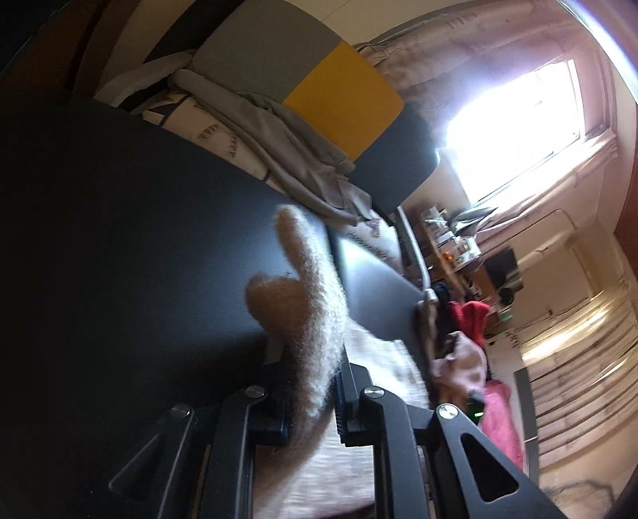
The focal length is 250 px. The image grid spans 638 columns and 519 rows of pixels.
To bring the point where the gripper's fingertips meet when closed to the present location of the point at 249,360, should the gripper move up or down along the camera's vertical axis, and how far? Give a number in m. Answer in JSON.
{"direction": "down", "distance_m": 0.055}

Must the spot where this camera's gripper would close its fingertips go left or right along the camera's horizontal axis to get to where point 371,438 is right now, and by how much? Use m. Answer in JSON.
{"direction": "right", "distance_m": 0.020}

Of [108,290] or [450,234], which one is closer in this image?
[108,290]

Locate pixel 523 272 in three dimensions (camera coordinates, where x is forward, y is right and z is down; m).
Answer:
(2.136, 2.507, -0.065)

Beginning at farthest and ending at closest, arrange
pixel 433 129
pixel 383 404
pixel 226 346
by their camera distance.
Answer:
pixel 433 129 → pixel 226 346 → pixel 383 404

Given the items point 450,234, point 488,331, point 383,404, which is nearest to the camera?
point 383,404

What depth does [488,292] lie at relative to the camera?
78.51 inches

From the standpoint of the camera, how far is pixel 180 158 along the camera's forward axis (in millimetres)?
301

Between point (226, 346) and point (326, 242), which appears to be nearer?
point (226, 346)

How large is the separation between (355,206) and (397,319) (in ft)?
1.480

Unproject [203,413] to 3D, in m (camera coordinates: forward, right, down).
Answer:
(0.071, -0.039, 0.048)

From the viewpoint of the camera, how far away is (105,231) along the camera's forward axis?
0.600 ft

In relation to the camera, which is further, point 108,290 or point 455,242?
point 455,242

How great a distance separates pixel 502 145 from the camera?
1.157 metres

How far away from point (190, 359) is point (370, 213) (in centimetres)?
87.9

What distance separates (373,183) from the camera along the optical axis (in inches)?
40.04

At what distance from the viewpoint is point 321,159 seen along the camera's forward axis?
2.590 feet

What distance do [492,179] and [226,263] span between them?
78.71 inches

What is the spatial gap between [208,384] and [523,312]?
10.837 ft

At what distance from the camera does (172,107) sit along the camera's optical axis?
1.427ft

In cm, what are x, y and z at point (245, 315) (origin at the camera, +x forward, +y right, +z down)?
(27.2, -7.9, 4.4)

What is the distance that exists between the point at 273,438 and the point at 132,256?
0.229 meters

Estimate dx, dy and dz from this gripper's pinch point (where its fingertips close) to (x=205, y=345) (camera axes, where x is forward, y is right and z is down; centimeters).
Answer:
(9.2, -10.8, 3.3)

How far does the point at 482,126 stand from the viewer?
108.5cm

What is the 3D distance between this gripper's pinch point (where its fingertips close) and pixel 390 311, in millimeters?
453

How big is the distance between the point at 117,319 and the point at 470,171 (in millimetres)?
1929

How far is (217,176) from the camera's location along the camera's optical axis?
34.1 cm
